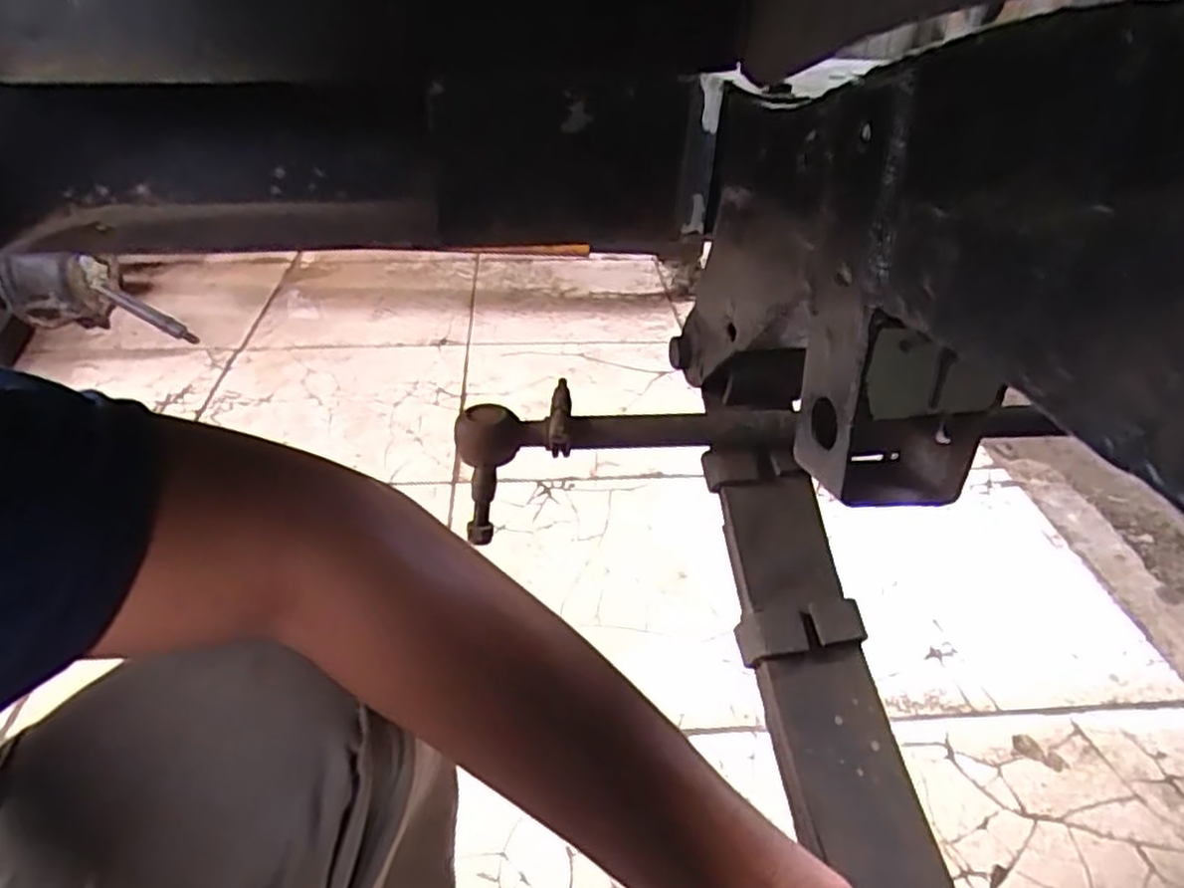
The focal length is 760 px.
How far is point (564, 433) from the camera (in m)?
0.491
